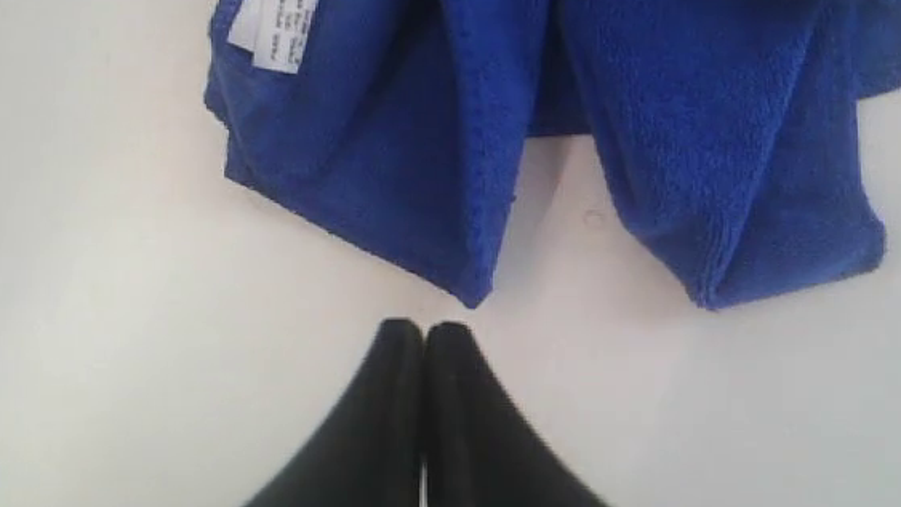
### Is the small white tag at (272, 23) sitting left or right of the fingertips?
left

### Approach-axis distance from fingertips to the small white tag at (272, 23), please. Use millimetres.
approximately 100 millimetres

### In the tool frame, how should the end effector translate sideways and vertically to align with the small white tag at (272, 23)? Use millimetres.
36 millimetres left and 38 millimetres up

